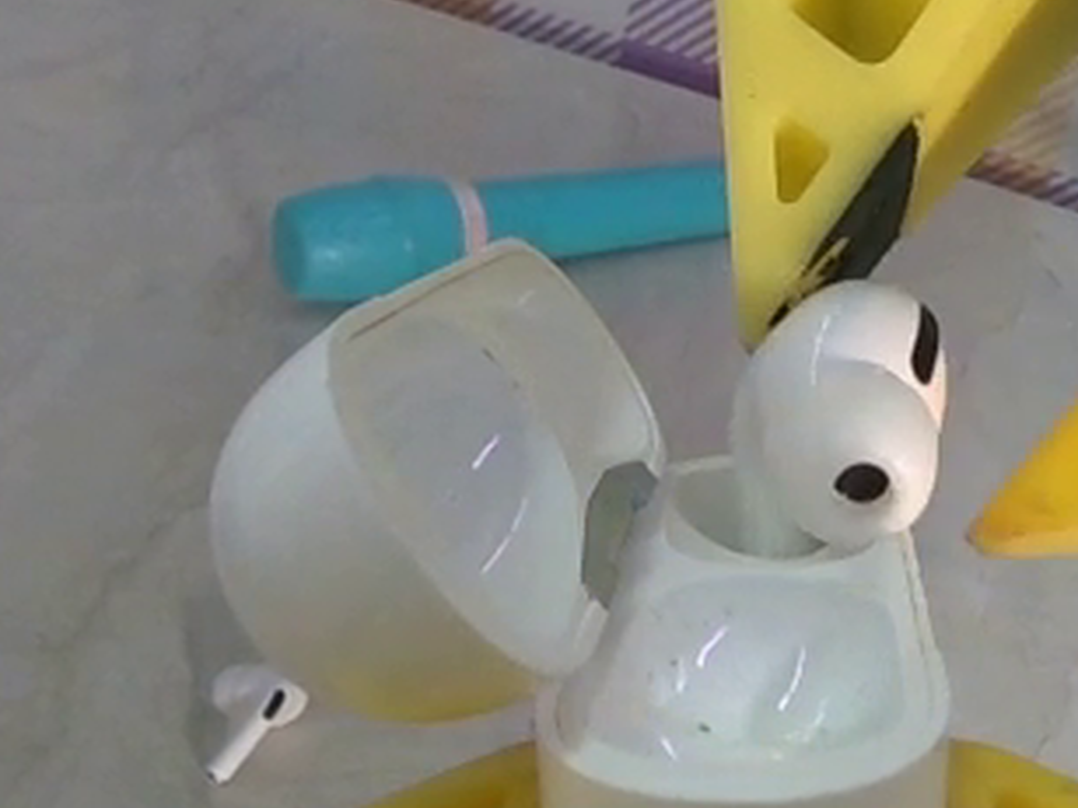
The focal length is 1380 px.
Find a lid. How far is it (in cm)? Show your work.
Location: (414, 473)
Edges: (346, 315), (530, 685)
Span in the image = √((530 − 346)² + (685 − 315)²) = 413 px
Physical span ≈ 2.0 cm
Depth = focal length × physical span ÷ span in the image = 1380 × 2.0 ÷ 413 = 6.7 cm
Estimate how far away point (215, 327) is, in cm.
47.9
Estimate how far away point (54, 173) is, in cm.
54.6
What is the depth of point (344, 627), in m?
0.062
